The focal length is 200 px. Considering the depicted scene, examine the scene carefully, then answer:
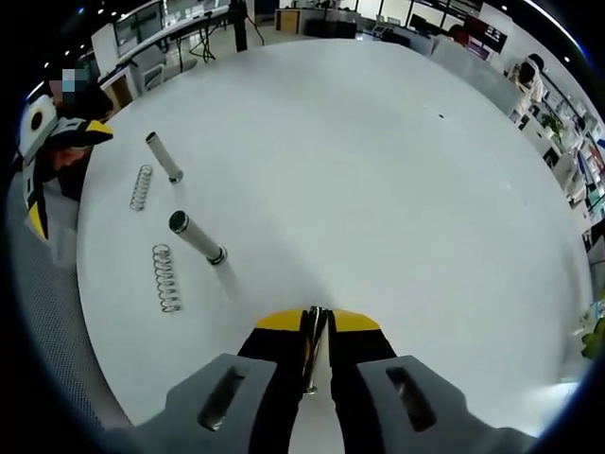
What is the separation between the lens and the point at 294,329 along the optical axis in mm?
81

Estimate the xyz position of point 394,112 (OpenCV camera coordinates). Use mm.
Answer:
(123, -162, 243)

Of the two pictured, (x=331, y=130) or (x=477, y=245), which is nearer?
(x=477, y=245)

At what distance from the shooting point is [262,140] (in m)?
0.20

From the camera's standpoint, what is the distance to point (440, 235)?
15.5 centimetres

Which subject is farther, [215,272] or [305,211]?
[305,211]

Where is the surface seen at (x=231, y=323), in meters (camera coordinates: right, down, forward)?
(-0.054, 0.068, 0.117)

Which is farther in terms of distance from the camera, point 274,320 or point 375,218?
point 375,218

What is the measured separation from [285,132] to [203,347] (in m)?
0.21

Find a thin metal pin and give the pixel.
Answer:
(311,360)

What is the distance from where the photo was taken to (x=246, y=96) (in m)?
0.24

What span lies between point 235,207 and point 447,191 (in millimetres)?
213

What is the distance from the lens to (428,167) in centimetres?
19.3

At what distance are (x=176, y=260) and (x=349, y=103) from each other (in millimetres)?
276

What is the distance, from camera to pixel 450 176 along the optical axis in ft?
0.63

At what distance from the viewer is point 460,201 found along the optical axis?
17.5 cm

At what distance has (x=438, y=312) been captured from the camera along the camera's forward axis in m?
0.12

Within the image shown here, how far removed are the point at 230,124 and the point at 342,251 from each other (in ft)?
0.64
